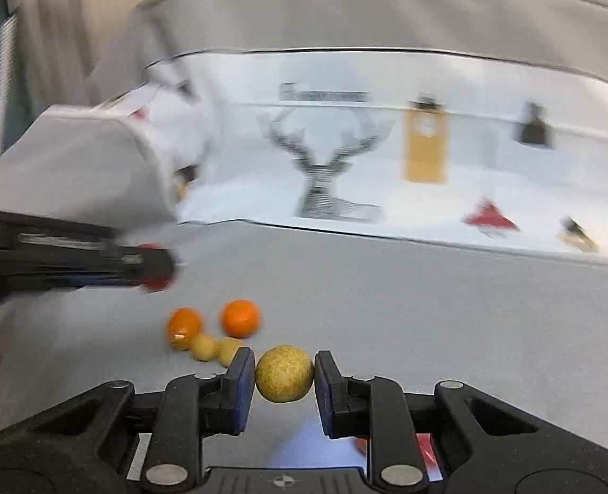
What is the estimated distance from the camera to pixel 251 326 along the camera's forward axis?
1.224 ft

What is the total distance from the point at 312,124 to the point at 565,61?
1.337ft

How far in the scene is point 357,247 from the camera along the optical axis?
49.7cm

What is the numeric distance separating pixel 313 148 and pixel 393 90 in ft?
0.495

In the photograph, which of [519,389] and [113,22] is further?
[113,22]

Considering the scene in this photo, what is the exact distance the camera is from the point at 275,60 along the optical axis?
1.894 ft

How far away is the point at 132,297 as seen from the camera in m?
0.427

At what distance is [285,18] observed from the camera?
557 millimetres

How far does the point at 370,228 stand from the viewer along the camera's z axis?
1.734 feet

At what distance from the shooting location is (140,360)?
1.162 feet

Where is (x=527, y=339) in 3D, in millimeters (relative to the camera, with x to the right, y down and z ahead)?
(226, 90, 348)

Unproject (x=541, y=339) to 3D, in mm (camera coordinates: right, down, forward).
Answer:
(243, 90, 347)

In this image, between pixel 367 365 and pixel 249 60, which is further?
pixel 249 60

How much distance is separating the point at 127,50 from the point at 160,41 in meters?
0.092

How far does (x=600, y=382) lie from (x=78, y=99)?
1.144 metres

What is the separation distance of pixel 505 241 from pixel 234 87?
18.00 inches

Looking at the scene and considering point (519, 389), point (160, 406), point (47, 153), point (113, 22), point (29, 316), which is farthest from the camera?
point (113, 22)

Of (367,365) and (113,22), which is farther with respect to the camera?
(113,22)

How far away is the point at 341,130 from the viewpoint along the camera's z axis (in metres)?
0.590

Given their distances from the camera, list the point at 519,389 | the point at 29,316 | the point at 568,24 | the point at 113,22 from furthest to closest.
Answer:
the point at 113,22 → the point at 568,24 → the point at 29,316 → the point at 519,389

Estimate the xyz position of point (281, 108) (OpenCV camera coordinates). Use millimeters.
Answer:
(-33, -214, 592)

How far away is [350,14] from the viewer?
1.743 feet

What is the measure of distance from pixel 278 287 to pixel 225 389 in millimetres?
343
